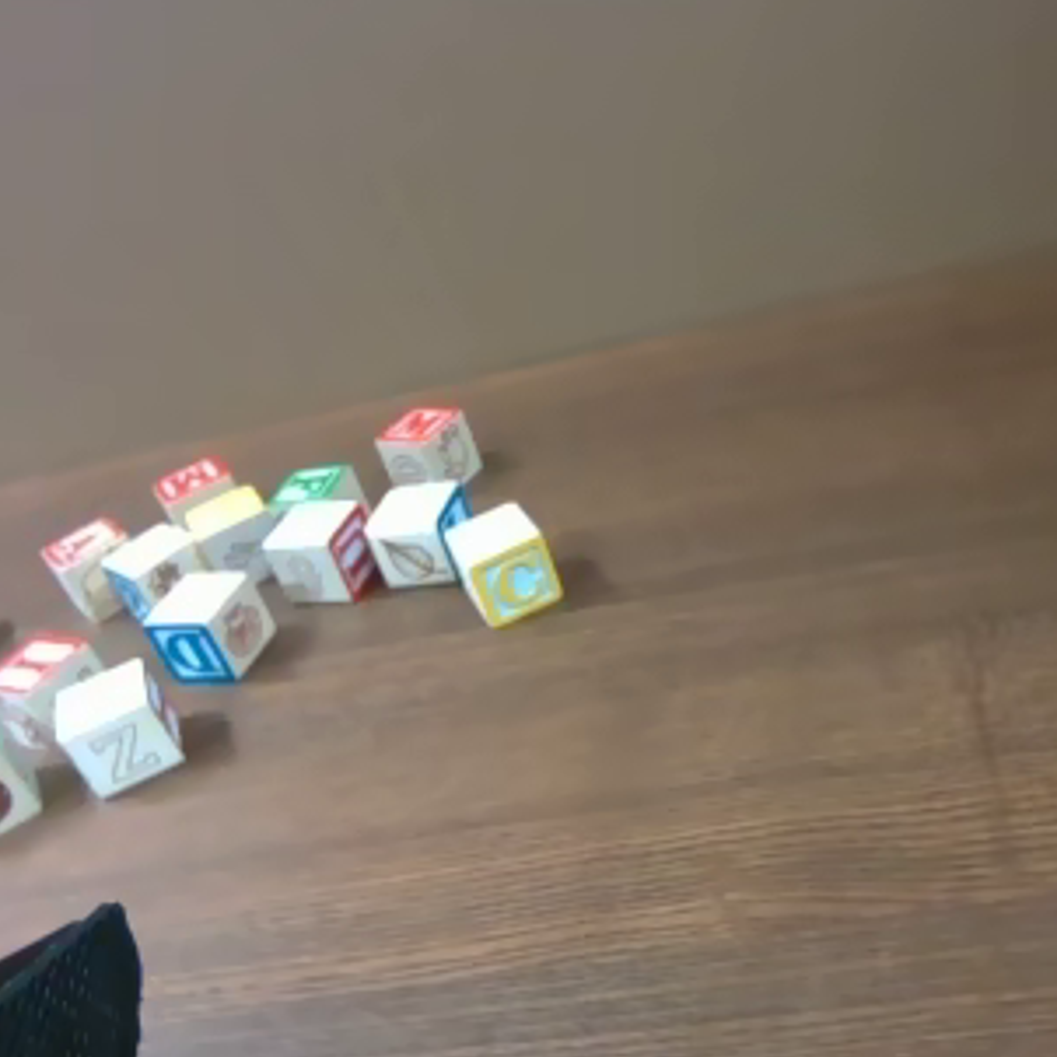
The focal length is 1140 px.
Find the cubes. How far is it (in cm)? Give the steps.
Location: (208, 607)
Edge pixels: (186, 579), (236, 680)
Size in pixels = √((236 - 186)² + (680 - 579)²) = 113 px
Real size ≈ 4.3 cm
Distance = focal length × real size / size in pixels = 1140 × 4.3 / 113 = 43.4 cm
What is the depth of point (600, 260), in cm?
58.2
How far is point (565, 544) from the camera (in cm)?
45.3
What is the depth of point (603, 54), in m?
0.53
